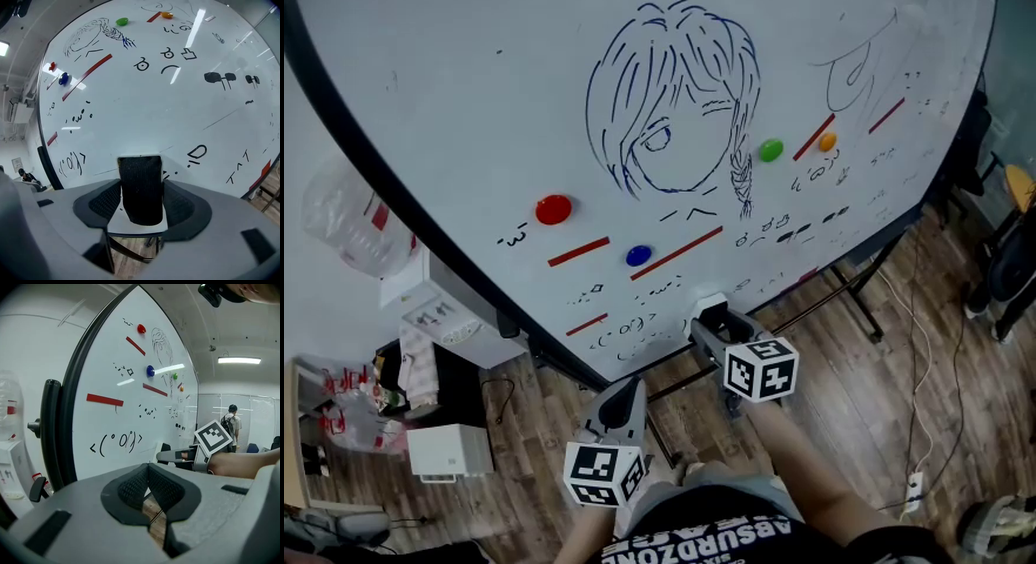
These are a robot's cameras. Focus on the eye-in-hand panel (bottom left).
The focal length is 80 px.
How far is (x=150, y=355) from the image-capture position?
7.54 inches

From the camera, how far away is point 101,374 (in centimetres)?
11.6

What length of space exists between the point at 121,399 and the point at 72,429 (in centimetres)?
9.4

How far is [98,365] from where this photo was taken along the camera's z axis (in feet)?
0.358

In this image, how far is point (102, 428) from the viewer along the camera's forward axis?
131mm

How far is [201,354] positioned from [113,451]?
3.131 metres

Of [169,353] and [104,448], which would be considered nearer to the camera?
[104,448]

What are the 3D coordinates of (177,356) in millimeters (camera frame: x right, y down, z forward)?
(189, -354, 332)

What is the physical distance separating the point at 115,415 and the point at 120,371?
3.30 inches

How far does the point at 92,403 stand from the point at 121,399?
5.3 centimetres

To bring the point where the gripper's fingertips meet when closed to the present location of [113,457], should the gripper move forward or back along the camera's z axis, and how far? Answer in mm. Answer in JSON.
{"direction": "forward", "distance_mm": 42}

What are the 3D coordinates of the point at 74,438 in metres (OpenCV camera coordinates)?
(-0.093, 0.020, 0.100)

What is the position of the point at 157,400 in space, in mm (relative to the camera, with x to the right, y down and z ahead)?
(52, -69, 236)

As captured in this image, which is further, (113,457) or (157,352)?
(157,352)

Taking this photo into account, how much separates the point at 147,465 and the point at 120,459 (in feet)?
0.274

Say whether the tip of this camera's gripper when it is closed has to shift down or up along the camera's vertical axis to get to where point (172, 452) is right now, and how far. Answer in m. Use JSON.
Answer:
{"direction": "down", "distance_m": 0.020}

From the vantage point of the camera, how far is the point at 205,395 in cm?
237.6

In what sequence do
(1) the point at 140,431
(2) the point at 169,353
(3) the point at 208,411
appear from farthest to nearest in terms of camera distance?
(3) the point at 208,411 > (2) the point at 169,353 > (1) the point at 140,431

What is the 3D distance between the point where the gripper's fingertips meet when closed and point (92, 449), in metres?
0.093

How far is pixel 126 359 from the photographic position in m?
0.142

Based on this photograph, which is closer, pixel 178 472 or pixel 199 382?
pixel 178 472

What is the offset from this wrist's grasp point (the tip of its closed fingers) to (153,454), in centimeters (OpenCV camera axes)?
(2.6, 4.3, 14.2)

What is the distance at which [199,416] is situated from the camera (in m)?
2.523

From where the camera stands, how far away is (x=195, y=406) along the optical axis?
2.684ft

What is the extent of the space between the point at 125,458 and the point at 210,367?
3509 millimetres

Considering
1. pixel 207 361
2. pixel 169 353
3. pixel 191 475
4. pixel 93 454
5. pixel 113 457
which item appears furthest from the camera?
pixel 207 361

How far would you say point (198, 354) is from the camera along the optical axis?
1.659 metres
